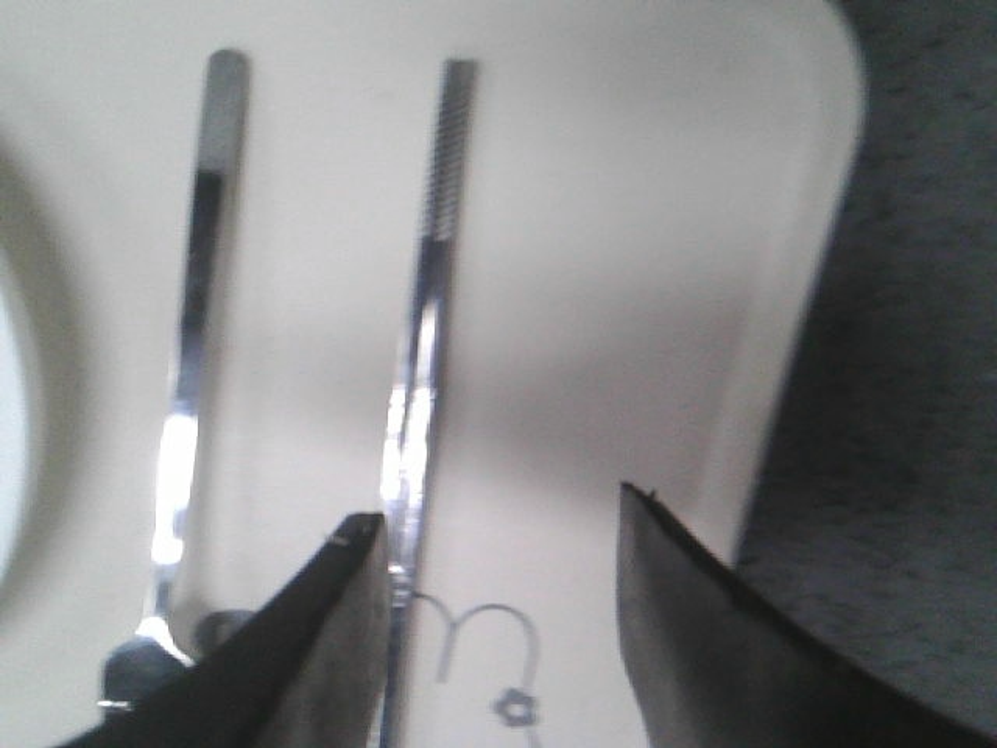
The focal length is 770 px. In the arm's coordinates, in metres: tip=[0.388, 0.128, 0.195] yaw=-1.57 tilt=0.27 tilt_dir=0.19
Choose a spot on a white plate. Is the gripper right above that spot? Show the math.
White plate: at (662, 144)
Going straight down, the gripper lands at: (526, 455)
Offset right in the picture ≈ 0.034 m
Offset up in the picture ≈ 0.074 m
Picture right, in the arm's axes = (cos(yaw), sin(yaw)) = (cos(-1.57), sin(-1.57)) = (0.001, -1.000)
Picture up, in the arm's axes = (-sin(yaw), cos(yaw)) = (1.000, 0.001)
Move = offset right · picture right + offset up · picture up = 0.034 · (0.001, -1.000) + 0.074 · (1.000, 0.001) = (0.074, -0.034) m
Target = tip + move = (0.388, 0.128) + (0.074, -0.034) = (0.462, 0.094) m
Distance to move = √(0.074² + (-0.034)²) = 0.081 m
Lined up (within 0.02 m)? 0.081 ≥ 0.02, so no
